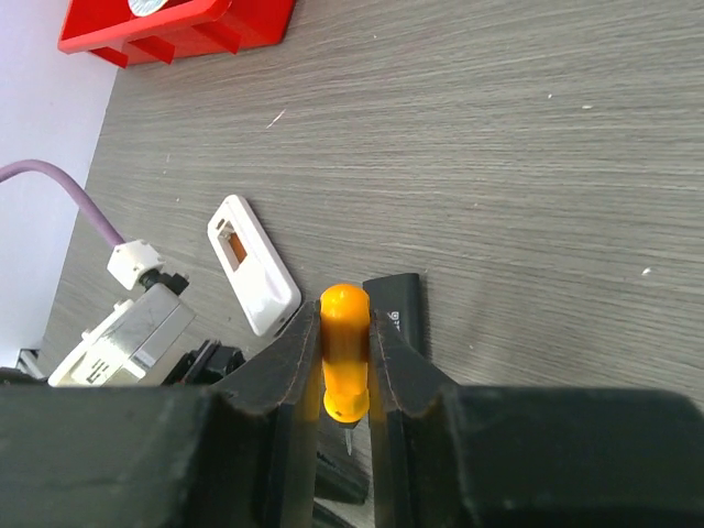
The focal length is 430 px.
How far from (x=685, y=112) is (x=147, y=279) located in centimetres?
26.2

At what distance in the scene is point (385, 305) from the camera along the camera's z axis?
0.859ft

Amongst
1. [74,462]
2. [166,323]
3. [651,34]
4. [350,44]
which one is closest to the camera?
[74,462]

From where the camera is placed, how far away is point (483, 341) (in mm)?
234

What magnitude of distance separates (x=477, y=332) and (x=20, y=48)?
0.746 meters

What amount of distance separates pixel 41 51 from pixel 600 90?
0.749 metres

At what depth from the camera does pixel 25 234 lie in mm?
661

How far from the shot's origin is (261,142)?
0.393 m

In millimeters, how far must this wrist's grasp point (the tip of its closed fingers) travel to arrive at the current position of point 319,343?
34

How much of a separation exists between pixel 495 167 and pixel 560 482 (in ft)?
0.789

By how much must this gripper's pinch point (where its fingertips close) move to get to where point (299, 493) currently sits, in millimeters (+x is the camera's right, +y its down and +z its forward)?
(-7, 22, -75)

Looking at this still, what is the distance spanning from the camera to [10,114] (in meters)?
0.618

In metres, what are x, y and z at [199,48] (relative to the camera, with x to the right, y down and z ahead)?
(-0.169, -0.236, 0.469)

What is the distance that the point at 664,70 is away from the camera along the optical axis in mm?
204

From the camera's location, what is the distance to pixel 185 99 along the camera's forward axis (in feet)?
1.638

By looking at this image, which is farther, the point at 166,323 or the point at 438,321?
the point at 438,321

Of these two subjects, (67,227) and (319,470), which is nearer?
(319,470)

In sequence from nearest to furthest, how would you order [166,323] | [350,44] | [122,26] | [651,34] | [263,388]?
1. [263,388]
2. [166,323]
3. [651,34]
4. [350,44]
5. [122,26]

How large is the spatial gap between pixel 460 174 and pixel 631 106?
92 millimetres

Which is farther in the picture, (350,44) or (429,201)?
(350,44)

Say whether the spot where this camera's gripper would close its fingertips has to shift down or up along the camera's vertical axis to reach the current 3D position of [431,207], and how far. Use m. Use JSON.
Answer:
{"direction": "up", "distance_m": 0.053}

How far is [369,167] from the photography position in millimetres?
308

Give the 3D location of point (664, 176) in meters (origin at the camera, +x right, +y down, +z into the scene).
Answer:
(0.144, -0.040, 0.197)

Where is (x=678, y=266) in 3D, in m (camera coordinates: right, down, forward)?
(0.143, 0.001, 0.187)

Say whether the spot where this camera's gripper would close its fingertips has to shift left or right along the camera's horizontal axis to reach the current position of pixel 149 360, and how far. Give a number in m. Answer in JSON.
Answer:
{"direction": "left", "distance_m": 0.083}

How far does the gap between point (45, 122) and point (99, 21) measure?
174 millimetres

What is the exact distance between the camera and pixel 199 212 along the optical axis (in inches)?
17.12
